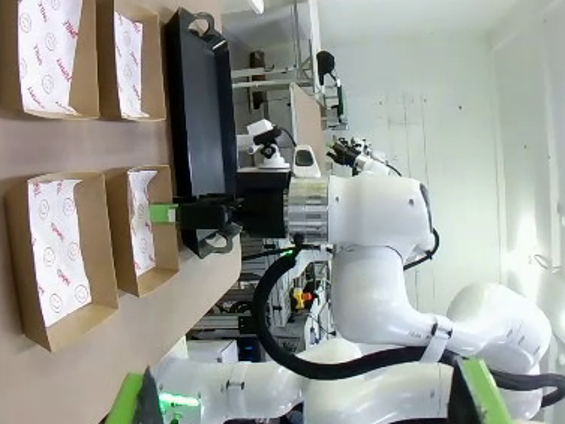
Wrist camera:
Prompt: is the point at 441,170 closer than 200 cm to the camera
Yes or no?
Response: No.

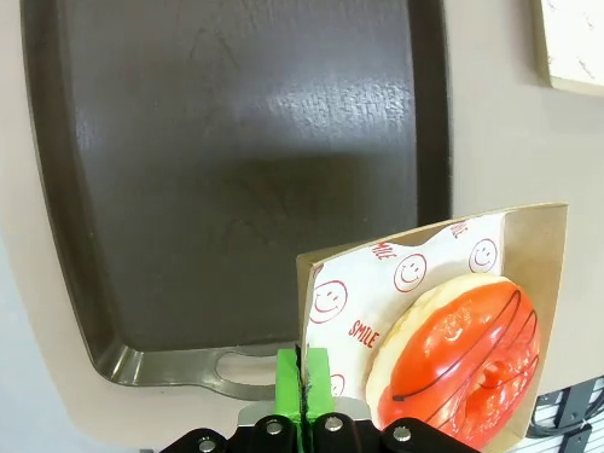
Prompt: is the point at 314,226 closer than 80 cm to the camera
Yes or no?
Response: Yes.

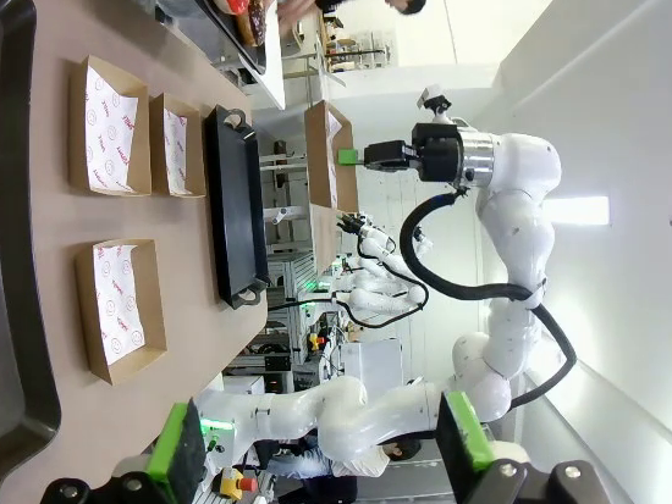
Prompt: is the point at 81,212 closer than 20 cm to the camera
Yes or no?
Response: No.

